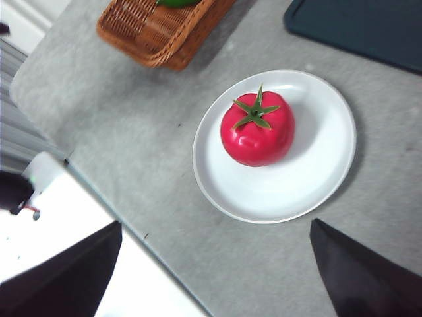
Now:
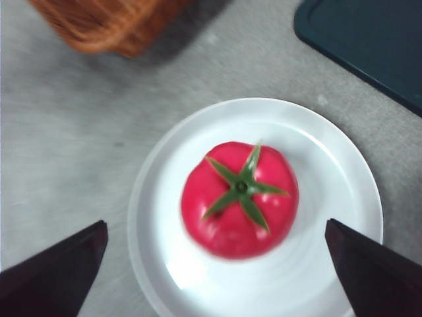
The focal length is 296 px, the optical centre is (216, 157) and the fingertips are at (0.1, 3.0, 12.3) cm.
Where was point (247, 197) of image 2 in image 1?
[258, 117]
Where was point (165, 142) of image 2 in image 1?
[210, 111]
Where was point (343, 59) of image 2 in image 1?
[320, 37]
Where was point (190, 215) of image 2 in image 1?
[226, 135]
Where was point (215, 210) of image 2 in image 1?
[238, 125]
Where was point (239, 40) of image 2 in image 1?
[249, 43]
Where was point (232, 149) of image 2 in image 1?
[247, 95]
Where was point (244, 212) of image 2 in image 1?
[257, 124]
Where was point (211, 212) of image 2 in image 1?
[236, 126]
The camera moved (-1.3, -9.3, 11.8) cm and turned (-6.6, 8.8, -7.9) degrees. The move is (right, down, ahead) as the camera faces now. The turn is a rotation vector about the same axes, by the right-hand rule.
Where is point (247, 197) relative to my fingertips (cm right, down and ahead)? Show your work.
In image 1: (258, 117)
Lens distortion: small
Corrected for the turn = (258, 117) rotated by (6.6, -8.8, 7.9) degrees = (220, 85)
Parallax in y = 85 − 197 = -112 px
Pixels from centre = 85 − 157 = -72 px
Depth = (focal length × move down − pixels from centre × move ahead) ÷ parallax = (296 × (-9.3) − (-72) × 11.8) ÷ (-112) = (-2752.8 − (-849.6)) ÷ (-112) = -1903.2 ÷ (-112) = 17.0 cm
Right of the camera = (x − centre x) × depth ÷ focal length = (247 − 216) × 17.0 ÷ 296 = 1.8 cm
Down from the camera = (y − centre y) × depth ÷ focal length = (197 − 157) × 17.0 ÷ 296 = 2.3 cm
From the fingertips = (right, down, depth) − fingertips = (1.8, 2.3, 17.0) − (0.1, 3.0, 12.3) = (1.7, -0.7, 4.7) cm
Would closing now pinch that exact spot? no
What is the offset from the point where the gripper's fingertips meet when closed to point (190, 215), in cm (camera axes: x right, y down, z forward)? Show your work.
In image 1: (226, 135)
Lens distortion: small
Corrected for the turn = (226, 135) rotated by (6.6, -8.8, 7.9) degrees = (186, 99)
Parallax in y = 99 − 215 = -116 px
Pixels from centre = 99 − 157 = -58 px
Depth = (focal length × move down − pixels from centre × move ahead) ÷ parallax = (296 × (-9.3) − (-58) × 11.8) ÷ (-116) = (-2752.8 − (-684.4)) ÷ (-116) = -2068.4 ÷ (-116) = 17.8 cm
Right of the camera = (x − centre x) × depth ÷ focal length = (190 − 216) × 17.8 ÷ 296 = -1.6 cm
Down from the camera = (y − centre y) × depth ÷ focal length = (215 − 157) × 17.8 ÷ 296 = 3.5 cm
From the fingertips = (right, down, depth) − fingertips = (-1.6, 3.5, 17.8) − (0.1, 3.0, 12.3) = (-1.7, 0.5, 5.5) cm
Would closing now pinch that exact spot? no
